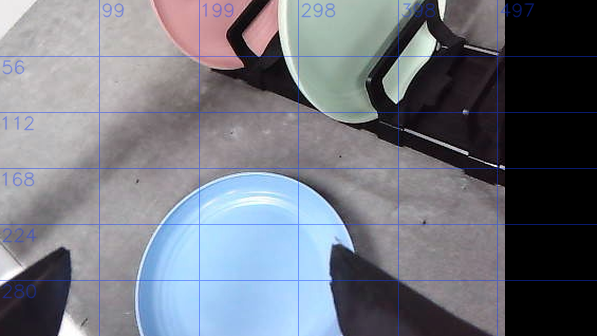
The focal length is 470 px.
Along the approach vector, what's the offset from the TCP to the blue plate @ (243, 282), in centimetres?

24.7 cm.

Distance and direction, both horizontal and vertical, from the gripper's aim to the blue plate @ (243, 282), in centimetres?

4.0 cm right and 19.3 cm down, roughly.

